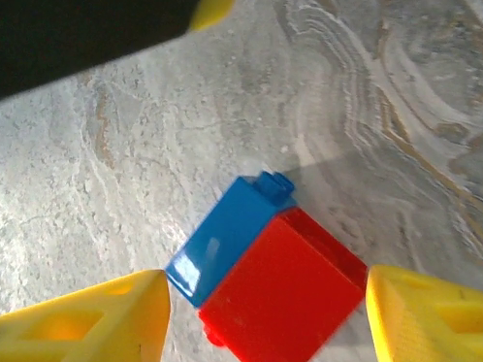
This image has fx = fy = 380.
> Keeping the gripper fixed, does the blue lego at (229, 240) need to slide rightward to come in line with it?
yes
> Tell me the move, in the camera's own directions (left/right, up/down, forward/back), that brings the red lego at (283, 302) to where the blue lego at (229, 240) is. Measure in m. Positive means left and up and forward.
(0.015, 0.016, 0.005)
